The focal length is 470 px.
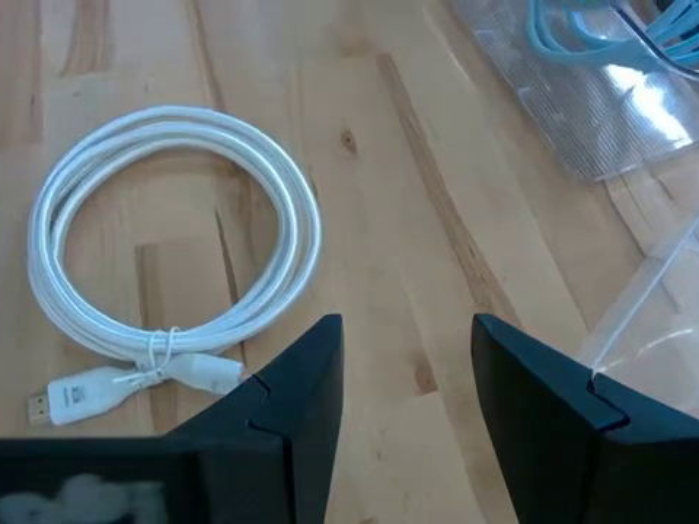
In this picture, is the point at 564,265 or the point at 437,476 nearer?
the point at 437,476

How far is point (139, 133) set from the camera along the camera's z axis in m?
0.264

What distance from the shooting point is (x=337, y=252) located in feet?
0.843

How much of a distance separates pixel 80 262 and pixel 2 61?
15.4cm

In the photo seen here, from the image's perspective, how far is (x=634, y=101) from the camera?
315 mm

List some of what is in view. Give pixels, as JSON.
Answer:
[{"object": "white cable", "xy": [172, 249]}]

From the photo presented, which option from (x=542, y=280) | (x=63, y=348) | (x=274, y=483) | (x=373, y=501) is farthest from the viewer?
(x=542, y=280)

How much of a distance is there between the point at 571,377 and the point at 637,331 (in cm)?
20.9

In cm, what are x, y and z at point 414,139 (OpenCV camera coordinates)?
(4.0, -7.6, 29.2)

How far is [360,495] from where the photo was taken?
0.683 ft

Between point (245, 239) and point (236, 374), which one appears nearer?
point (236, 374)

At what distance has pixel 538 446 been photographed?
0.258ft

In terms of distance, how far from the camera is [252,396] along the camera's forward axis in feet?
0.228

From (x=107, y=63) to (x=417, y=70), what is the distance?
19.9cm

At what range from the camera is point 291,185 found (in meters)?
0.253

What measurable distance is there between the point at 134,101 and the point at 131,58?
0.035 meters

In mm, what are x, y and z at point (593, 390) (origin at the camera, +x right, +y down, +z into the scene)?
(37, 20, 70)

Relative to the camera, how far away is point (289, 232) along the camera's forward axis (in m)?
0.243
